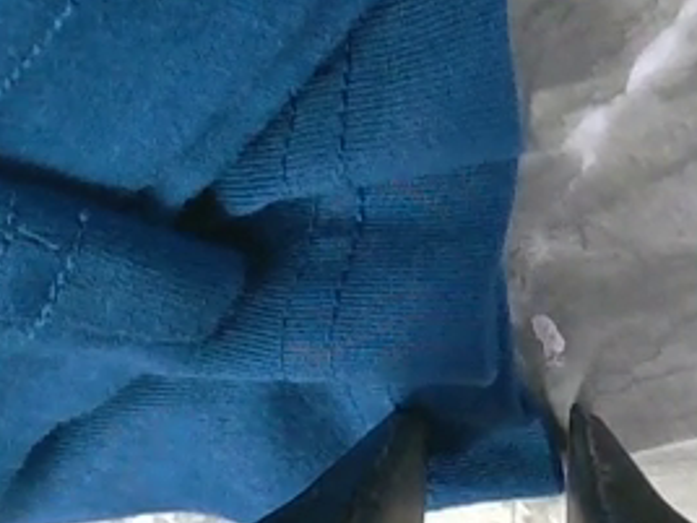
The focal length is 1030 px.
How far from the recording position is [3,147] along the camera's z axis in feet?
0.333

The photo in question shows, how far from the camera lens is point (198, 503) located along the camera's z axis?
6.58 inches

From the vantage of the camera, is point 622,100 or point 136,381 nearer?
point 622,100

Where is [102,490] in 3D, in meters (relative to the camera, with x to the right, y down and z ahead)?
(-0.038, 0.036, 0.167)

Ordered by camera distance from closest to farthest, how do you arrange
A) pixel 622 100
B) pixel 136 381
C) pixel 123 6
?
pixel 123 6
pixel 622 100
pixel 136 381

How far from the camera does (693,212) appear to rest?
118 millimetres

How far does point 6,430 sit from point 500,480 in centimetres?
6.8

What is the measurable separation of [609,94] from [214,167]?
0.043 meters

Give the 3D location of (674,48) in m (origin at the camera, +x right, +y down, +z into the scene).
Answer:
(0.035, -0.023, 0.107)

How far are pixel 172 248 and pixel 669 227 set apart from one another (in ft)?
0.189

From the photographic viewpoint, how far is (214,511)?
0.549 ft

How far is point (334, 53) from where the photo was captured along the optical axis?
102 millimetres

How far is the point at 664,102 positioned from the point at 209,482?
0.091 meters

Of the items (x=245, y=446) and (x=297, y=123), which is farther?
(x=245, y=446)

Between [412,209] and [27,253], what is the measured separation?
0.129ft

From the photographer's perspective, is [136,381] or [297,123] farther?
[136,381]

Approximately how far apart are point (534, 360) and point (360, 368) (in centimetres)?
2.9

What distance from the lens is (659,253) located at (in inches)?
4.85

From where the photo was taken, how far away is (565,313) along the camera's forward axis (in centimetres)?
13.3

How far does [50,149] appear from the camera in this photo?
0.335 ft

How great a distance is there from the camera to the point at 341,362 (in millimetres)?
122

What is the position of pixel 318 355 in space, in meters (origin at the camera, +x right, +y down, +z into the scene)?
(-0.003, 0.011, 0.122)

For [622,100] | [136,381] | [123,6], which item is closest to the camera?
[123,6]
